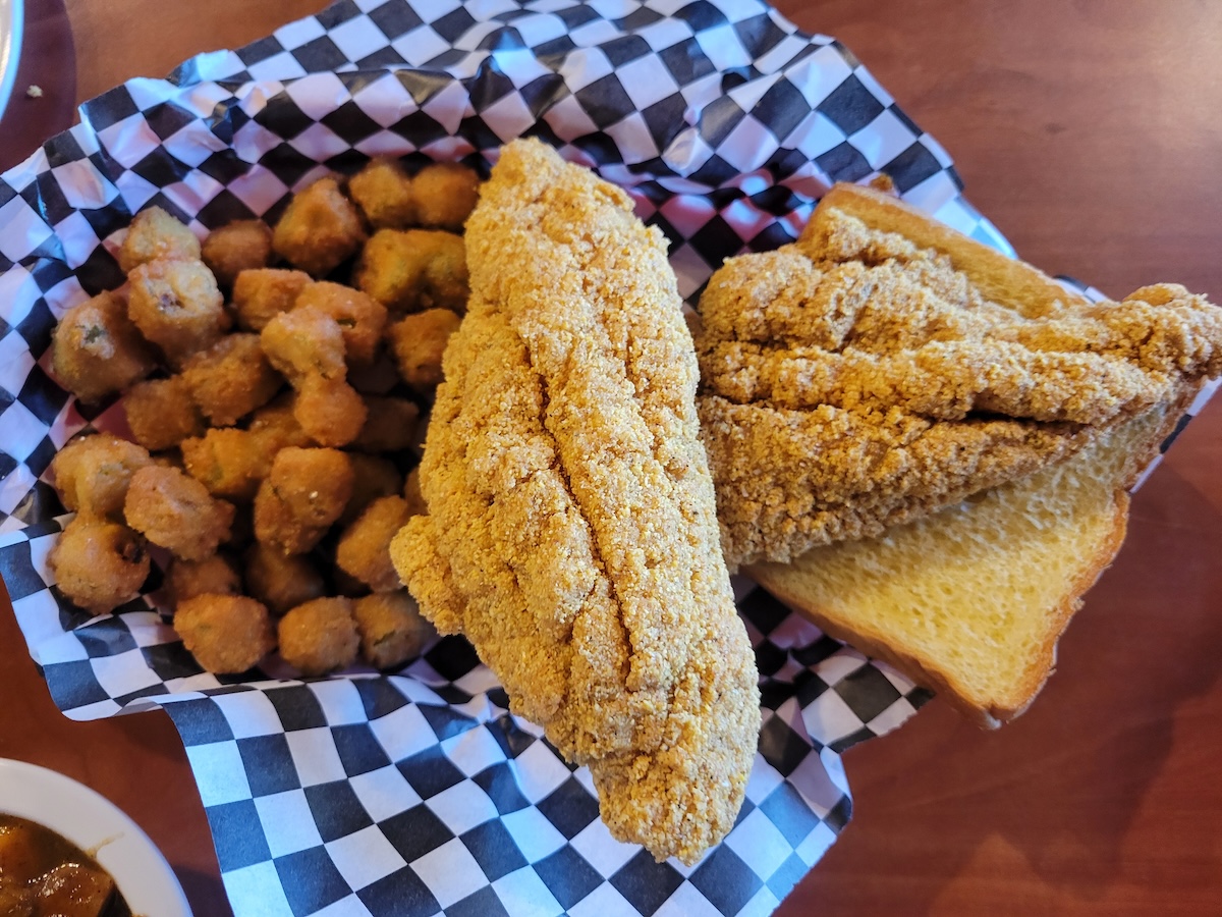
nearest to cam (the fried catfish fillet located at column 587, row 507|the slice of white bread located at column 979, row 576): the fried catfish fillet
point column 1151, row 721 depth value: 334mm
point column 1057, row 225 distance from lens: 348mm
point column 1074, row 7 distance from viewpoint: 357mm
depth of point column 676, row 177: 328mm
